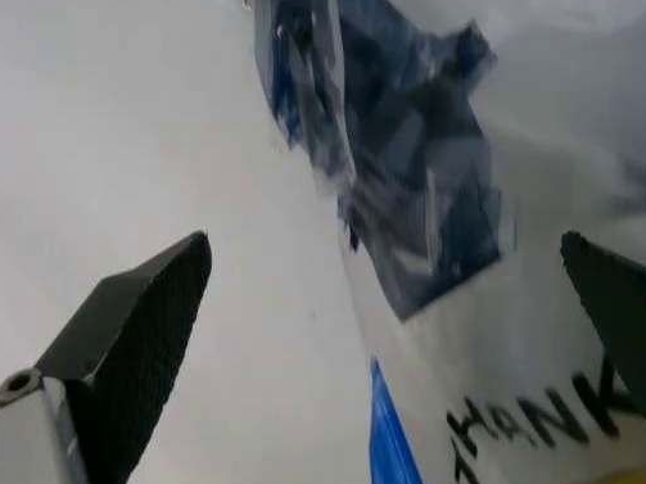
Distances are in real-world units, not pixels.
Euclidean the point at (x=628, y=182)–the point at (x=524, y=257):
45 millimetres.
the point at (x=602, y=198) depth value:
160 millimetres.
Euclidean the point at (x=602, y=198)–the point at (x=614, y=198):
4 millimetres.
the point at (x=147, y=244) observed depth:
324 millimetres.
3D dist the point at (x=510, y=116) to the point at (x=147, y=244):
265 millimetres.
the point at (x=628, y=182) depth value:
160 millimetres.
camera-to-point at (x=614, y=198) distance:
159 millimetres.
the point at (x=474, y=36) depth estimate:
173 millimetres.
